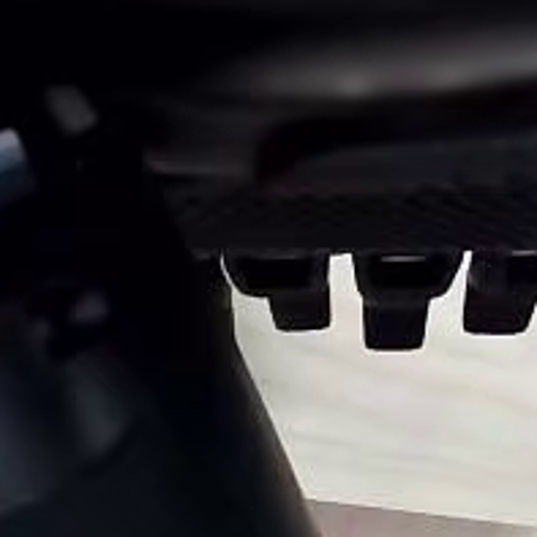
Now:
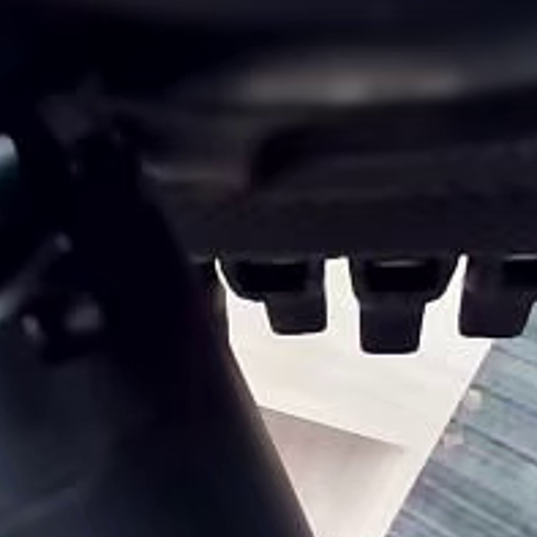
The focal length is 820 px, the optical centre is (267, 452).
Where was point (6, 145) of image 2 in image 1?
on the gripper
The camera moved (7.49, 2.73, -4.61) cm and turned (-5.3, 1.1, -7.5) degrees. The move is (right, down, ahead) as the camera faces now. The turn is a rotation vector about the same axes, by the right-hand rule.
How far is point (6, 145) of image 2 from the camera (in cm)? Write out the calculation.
In image 1: it moves with the camera, so can't triangulate
Depth ~ 4.7 cm
